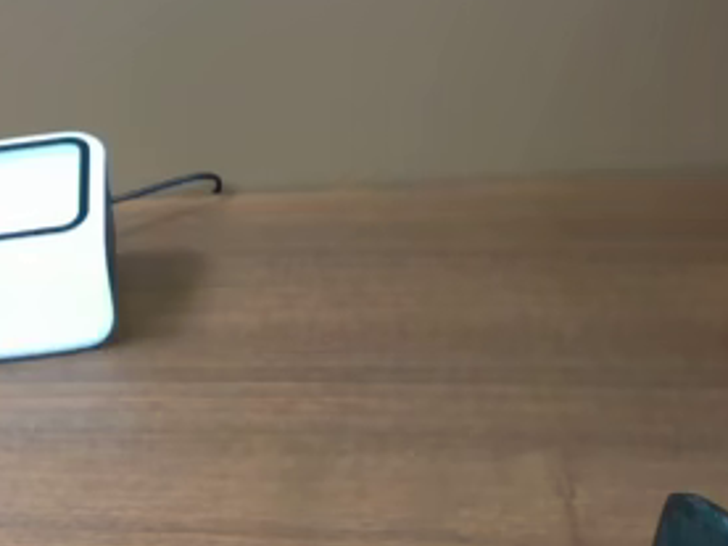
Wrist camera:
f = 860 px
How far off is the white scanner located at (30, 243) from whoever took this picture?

43.5 centimetres from the camera.

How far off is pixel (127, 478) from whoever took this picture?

37.1 centimetres from the camera.

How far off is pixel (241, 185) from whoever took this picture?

63.4 centimetres from the camera.

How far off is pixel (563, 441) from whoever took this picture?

38.7 centimetres from the camera.

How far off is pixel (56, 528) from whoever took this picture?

34.5 centimetres from the camera.

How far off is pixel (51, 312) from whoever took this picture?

44.1 centimetres from the camera.

